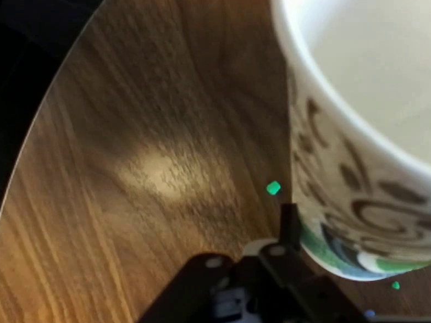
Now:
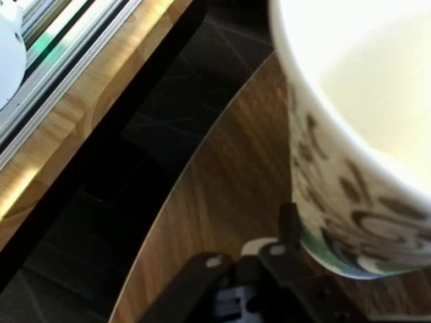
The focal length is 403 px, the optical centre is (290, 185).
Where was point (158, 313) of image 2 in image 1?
on the gripper
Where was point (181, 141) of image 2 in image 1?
[75, 17]
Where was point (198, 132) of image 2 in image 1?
[94, 6]
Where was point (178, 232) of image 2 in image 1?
[49, 146]
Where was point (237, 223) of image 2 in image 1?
[100, 138]
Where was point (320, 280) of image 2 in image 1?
on the gripper
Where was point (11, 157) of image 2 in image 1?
out of view
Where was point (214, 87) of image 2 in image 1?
out of view
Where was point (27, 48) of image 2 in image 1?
out of view
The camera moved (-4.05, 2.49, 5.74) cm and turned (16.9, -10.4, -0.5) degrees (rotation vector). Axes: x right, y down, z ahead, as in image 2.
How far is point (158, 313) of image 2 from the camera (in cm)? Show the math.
Same point in image 1: it moves with the camera, so can't triangulate
Depth by eye: about 9.5 cm
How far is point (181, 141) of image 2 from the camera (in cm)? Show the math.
Same point in image 1: (75, 17)
Lens distortion: small
Corrected for the turn = (75, 17) rotated by (-16.9, 10.4, 0.5) degrees = (174, 150)
Disparity in y = 150 - 141 = 9 px, too small to triangulate
Depth by eye: about 134.0 cm
